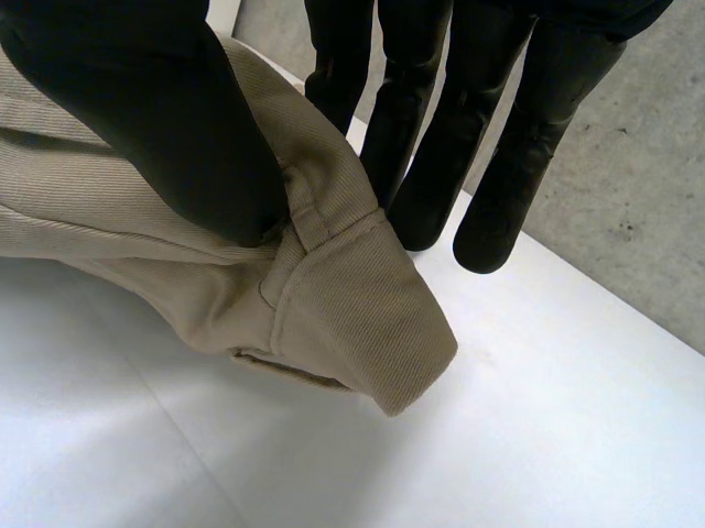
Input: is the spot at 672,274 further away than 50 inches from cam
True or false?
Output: false
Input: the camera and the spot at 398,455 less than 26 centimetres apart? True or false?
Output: true
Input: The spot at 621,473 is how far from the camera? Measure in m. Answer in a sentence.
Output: The spot at 621,473 lies at roughly 0.253 metres from the camera.
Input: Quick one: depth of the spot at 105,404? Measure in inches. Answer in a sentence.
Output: The distance from the camera to the spot at 105,404 is 6.3 inches.
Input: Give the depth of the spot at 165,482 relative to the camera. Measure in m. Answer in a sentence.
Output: The z-distance from the camera to the spot at 165,482 is 0.148 metres.
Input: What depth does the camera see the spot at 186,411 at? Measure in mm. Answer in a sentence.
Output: Seen from the camera, the spot at 186,411 lies at a depth of 172 millimetres.
